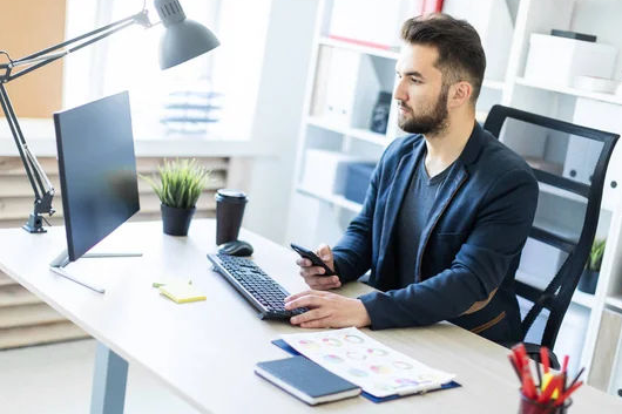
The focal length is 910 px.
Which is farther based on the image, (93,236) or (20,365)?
(20,365)

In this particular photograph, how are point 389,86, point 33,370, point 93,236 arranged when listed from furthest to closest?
point 389,86 > point 33,370 > point 93,236

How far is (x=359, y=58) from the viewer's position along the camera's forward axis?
369 cm

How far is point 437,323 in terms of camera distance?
2.07m

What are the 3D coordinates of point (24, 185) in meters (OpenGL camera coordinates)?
(-1.04, 0.08, -3.31)

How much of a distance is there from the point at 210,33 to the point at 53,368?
63.0 inches

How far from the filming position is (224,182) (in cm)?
395

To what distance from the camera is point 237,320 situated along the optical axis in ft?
6.24

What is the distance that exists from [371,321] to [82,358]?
5.86 ft

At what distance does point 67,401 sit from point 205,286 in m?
1.20

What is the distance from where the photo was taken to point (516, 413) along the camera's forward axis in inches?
62.5

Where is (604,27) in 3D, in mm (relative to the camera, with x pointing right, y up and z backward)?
(1041, 636, -3244)

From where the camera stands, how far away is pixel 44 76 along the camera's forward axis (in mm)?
3388

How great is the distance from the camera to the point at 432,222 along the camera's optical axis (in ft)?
7.28

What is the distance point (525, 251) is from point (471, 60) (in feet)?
1.72

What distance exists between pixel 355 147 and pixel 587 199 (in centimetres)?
195

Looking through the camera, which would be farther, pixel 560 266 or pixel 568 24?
pixel 568 24

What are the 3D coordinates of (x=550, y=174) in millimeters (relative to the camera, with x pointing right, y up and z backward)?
(603, 83, -2298)

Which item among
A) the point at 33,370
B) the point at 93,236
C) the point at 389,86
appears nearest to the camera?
the point at 93,236

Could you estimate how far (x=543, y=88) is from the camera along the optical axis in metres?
3.17

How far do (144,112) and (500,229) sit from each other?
2089 millimetres

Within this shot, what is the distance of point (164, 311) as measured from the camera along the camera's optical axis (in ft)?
6.26

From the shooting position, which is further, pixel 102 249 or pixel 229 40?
pixel 229 40
